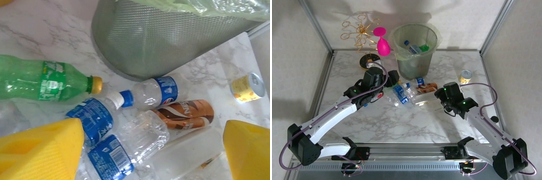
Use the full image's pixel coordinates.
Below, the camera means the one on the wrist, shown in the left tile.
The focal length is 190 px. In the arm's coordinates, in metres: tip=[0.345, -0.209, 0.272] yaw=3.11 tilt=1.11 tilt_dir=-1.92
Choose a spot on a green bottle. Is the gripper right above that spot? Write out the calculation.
Green bottle: pixel (40, 83)
Spot straight below the gripper: (65, 156)
Gap right in the picture ~ -0.062 m
Gap up in the picture ~ 0.087 m
Picture right, in the arm's axes = (cos(yaw), sin(yaw)) = (cos(3.11), sin(3.11)) = (-1.000, 0.032)
Picture up, in the arm's axes = (-sin(yaw), cos(yaw)) = (-0.032, -1.000)
Move = gap right * picture right + gap up * picture up = -0.062 * (-1.000, 0.032) + 0.087 * (-0.032, -1.000) = (0.059, -0.089) m
New position = tip + move = (0.345, -0.209) + (0.059, -0.089) = (0.404, -0.298) m
Length of the move = sqrt(0.059**2 + (-0.089)**2) = 0.107 m
Lined up (within 0.02 m)? 0.107 >= 0.02, so no
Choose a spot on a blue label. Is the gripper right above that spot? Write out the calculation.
Blue label: pixel (111, 160)
Spot straight below the gripper: (65, 156)
Gap right in the picture ~ 0.050 m
Gap up in the picture ~ -0.005 m
Picture right, in the arm's axes = (cos(yaw), sin(yaw)) = (cos(3.11), sin(3.11)) = (-1.000, 0.032)
Picture up, in the arm's axes = (-sin(yaw), cos(yaw)) = (-0.032, -1.000)
Move = gap right * picture right + gap up * picture up = 0.050 * (-1.000, 0.032) + (-0.005) * (-0.032, -1.000) = (-0.050, 0.007) m
New position = tip + move = (0.345, -0.209) + (-0.050, 0.007) = (0.295, -0.202) m
Length of the move = sqrt((-0.050)**2 + 0.007**2) = 0.050 m
Lined up (within 0.02 m)? 0.050 >= 0.02, so no
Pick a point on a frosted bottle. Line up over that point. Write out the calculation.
Frosted bottle: pixel (191, 153)
Spot straight below the gripper: (65, 156)
Gap right in the picture ~ 0.209 m
Gap up in the picture ~ 0.014 m
Picture right, in the arm's axes = (cos(yaw), sin(yaw)) = (cos(3.11), sin(3.11)) = (-1.000, 0.032)
Picture up, in the arm's axes = (-sin(yaw), cos(yaw)) = (-0.032, -1.000)
Move = gap right * picture right + gap up * picture up = 0.209 * (-1.000, 0.032) + 0.014 * (-0.032, -1.000) = (-0.209, -0.007) m
New position = tip + move = (0.345, -0.209) + (-0.209, -0.007) = (0.136, -0.216) m
Length of the move = sqrt((-0.209)**2 + (-0.007)**2) = 0.209 m
Lined up before moving (within 0.02 m)? 0.209 >= 0.02, so no
